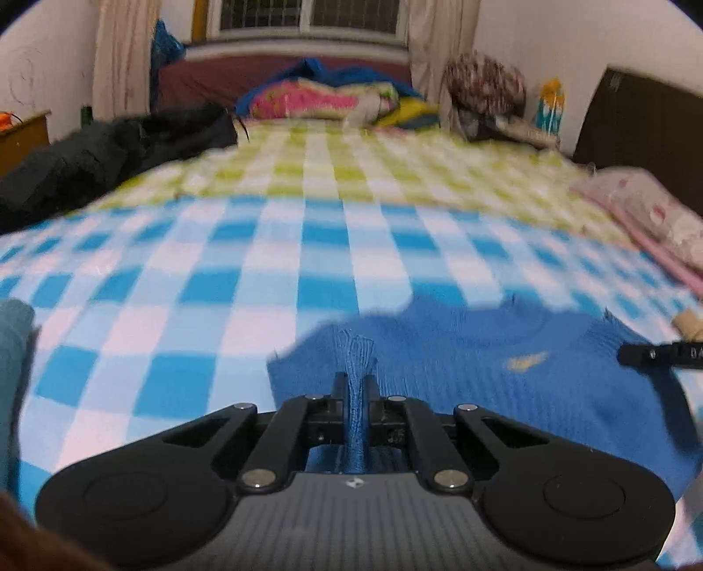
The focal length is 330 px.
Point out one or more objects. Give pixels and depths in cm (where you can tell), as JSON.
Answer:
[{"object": "pink pillow", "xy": [650, 215]}, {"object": "small blue knit sweater", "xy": [483, 360], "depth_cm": 21.9}]

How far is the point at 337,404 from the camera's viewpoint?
0.355 feet

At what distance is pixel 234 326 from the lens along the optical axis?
0.247 meters

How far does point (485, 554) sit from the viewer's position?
0.038 metres

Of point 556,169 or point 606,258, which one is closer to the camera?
point 606,258

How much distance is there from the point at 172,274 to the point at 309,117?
136.9 centimetres

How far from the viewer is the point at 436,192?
0.553 meters

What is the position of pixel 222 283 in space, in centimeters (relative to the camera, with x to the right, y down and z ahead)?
(-12.3, -2.0, 28.7)

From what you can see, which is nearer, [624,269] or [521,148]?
[624,269]

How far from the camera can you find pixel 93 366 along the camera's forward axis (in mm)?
193

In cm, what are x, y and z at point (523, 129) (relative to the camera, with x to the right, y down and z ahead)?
(82.5, -85.8, 128.0)

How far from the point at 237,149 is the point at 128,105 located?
151.6cm

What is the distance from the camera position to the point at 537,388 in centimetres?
19.3

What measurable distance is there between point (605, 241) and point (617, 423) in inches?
23.74

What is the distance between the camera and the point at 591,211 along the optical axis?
699 millimetres

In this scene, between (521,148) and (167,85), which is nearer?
(521,148)

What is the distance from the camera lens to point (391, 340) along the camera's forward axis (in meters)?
0.229

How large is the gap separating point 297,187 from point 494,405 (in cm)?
43.2
